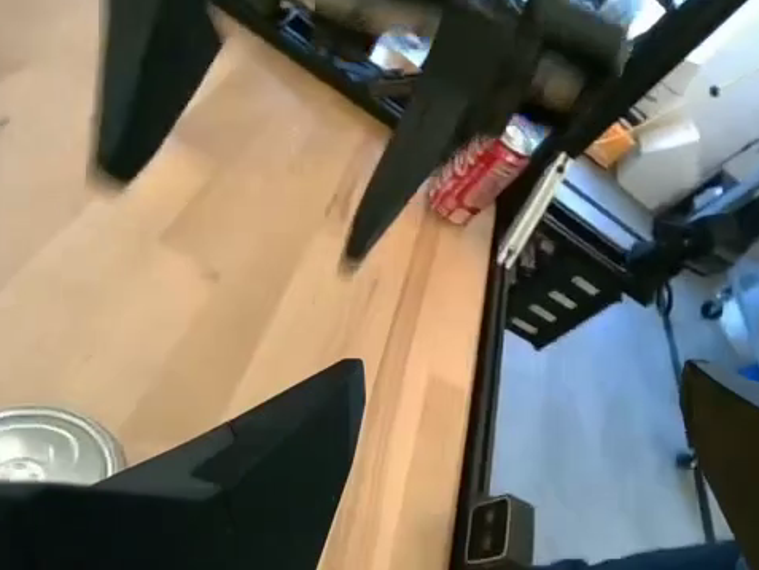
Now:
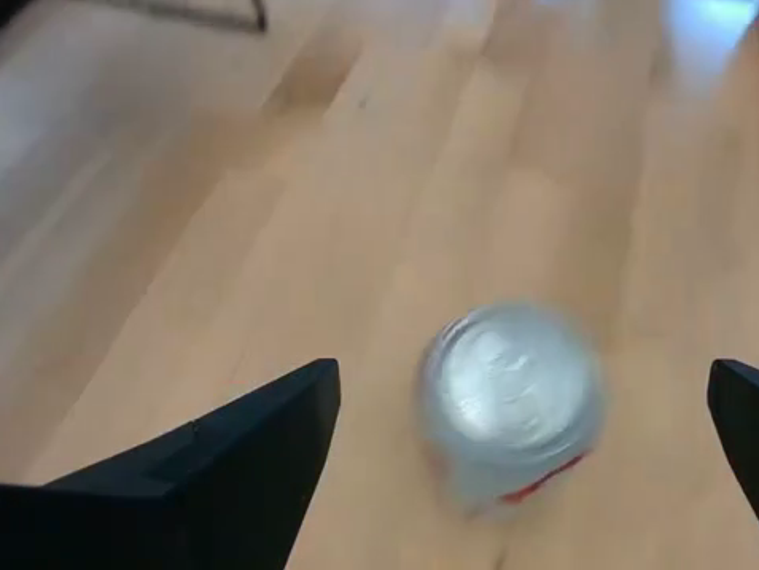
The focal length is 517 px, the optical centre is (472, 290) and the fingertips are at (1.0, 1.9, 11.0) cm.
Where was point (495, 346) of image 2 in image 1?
[14, 451]
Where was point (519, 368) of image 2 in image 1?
[32, 476]
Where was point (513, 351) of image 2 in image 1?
[33, 457]
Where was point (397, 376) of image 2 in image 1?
out of view
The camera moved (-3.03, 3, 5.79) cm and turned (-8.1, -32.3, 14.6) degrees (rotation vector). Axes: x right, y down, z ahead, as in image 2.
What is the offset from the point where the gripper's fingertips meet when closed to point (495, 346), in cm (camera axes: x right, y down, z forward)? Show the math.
Same point in image 1: (14, 451)
Lens distortion: small
Corrected for the turn = (14, 451) rotated by (8.1, 32.3, -14.6) degrees = (423, 396)
Disparity in x = 423 - 495 = -72 px
Pixels from centre = 423 - 472 = -49 px
Depth = (focal length * move right - pixels from centre * move ahead) / disparity = (517 * (-3.03) - (-49) * 5.79) / (-72) = (-1566.51 - (-283.71)) / (-72) = -1282.8 / (-72) = 17.8 cm
Right of the camera = (x - centre x) * depth / focal length = (495 - 472) * 17.8 / 517 = 0.8 cm
Down from the camera = (y - centre y) * depth / focal length = (346 - 290) * 17.8 / 517 = 1.9 cm
Offset = (right, down, depth) - fingertips = (0.8, 1.9, 17.8) - (1.0, 1.9, 11.0) = (-0.2, 0.0, 6.8) cm
Is that point where the fingertips would close? no
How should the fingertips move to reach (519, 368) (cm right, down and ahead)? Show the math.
Same point in image 1: (32, 476)
Lens distortion: small
Corrected for the turn = (32, 476) rotated by (8.1, 32.3, -14.6) degrees = (439, 412)
Disparity in x = 439 - 519 = -80 px
Pixels from centre = 439 - 472 = -33 px
Depth = (focal length * move right - pixels from centre * move ahead) / disparity = (517 * (-3.03) - (-33) * 5.79) / (-80) = (-1566.51 - (-191.07)) / (-80) = -1375.44 / (-80) = 17.2 cm
Right of the camera = (x - centre x) * depth / focal length = (519 - 472) * 17.2 / 517 = 1.6 cm
Down from the camera = (y - centre y) * depth / focal length = (368 - 290) * 17.2 / 517 = 2.6 cm
Offset = (right, down, depth) - fingertips = (1.6, 2.6, 17.2) - (1.0, 1.9, 11.0) = (0.6, 0.7, 6.2) cm
Is that point where the fingertips would close? no
